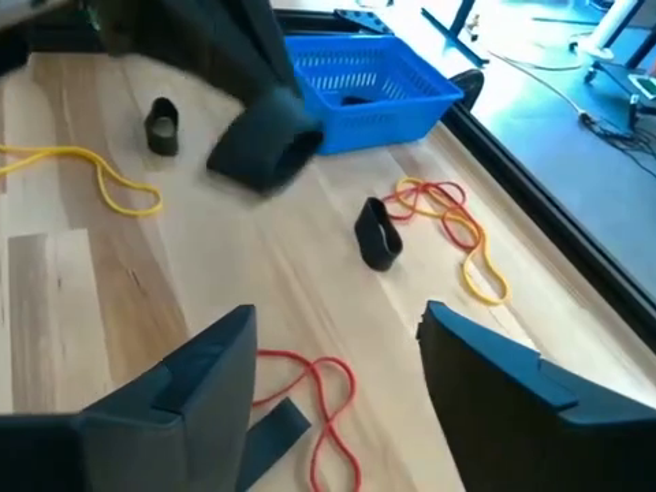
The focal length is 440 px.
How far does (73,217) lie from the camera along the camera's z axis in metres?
0.278

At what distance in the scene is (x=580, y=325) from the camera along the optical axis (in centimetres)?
33.9

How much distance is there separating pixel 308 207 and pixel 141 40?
0.627 feet

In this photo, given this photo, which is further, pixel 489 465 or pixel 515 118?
pixel 515 118

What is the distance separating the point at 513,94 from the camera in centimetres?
268.1

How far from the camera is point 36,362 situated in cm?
21.6

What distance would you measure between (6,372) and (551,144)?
8.573ft

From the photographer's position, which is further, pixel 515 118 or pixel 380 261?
pixel 515 118

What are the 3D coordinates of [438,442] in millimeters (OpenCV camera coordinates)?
(61, 109, 249)

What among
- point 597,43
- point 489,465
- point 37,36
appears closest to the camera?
point 489,465

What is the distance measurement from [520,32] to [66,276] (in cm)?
394.6

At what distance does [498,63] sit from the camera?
115.94 inches

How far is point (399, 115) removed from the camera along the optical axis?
391mm

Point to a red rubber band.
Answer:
[323, 390]

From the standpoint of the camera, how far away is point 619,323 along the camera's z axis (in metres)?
0.353

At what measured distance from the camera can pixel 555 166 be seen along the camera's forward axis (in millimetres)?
2237

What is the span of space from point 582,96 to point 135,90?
320.0 cm

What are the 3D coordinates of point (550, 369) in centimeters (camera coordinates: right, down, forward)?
(3.5, 2.0, 7.3)
